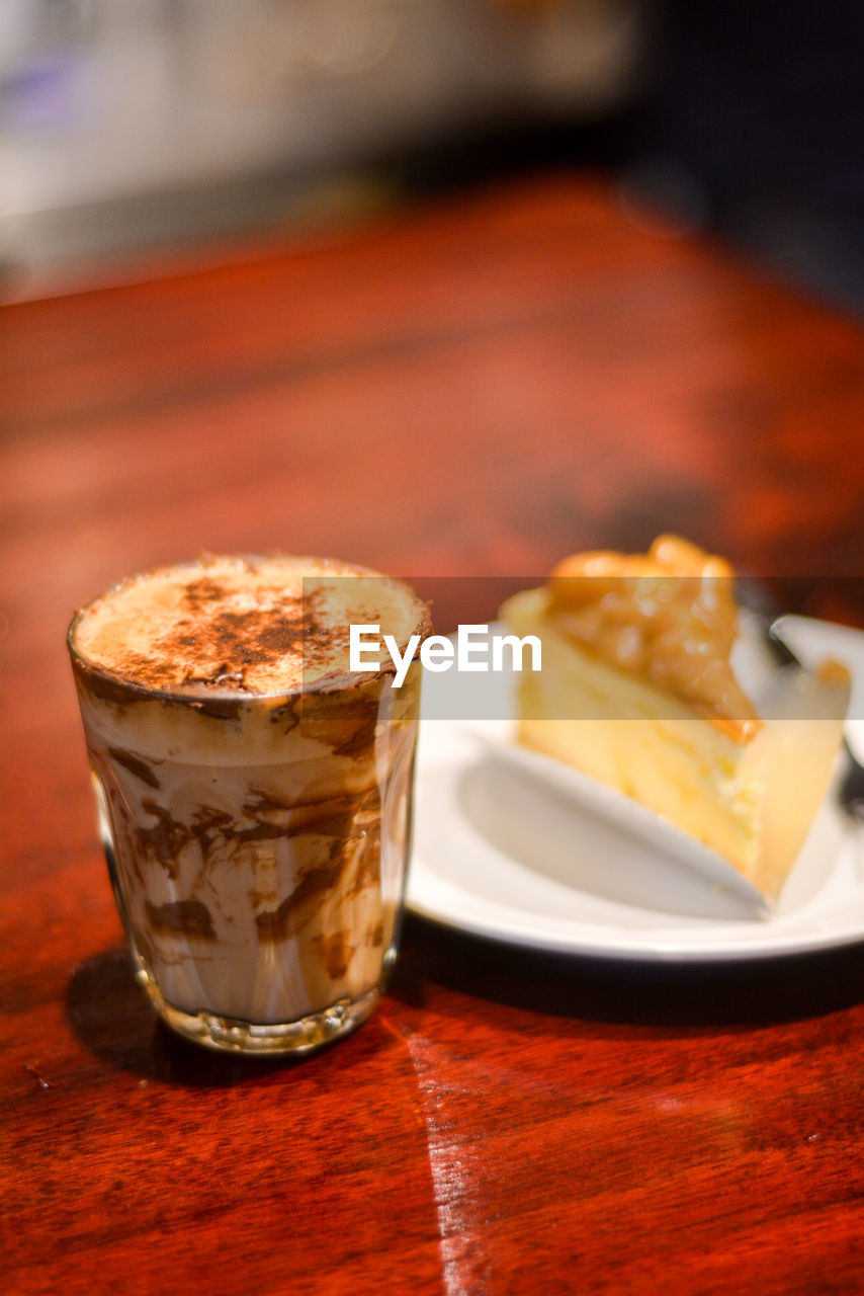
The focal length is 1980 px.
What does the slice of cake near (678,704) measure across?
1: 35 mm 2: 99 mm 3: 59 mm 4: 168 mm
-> 3: 59 mm
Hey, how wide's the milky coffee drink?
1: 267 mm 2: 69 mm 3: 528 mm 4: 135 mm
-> 2: 69 mm
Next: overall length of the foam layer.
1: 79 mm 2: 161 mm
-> 1: 79 mm
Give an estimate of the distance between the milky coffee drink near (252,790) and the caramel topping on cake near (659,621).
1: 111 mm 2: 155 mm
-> 2: 155 mm
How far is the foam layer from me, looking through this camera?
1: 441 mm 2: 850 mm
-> 1: 441 mm
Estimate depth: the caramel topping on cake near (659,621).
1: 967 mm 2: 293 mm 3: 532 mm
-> 3: 532 mm
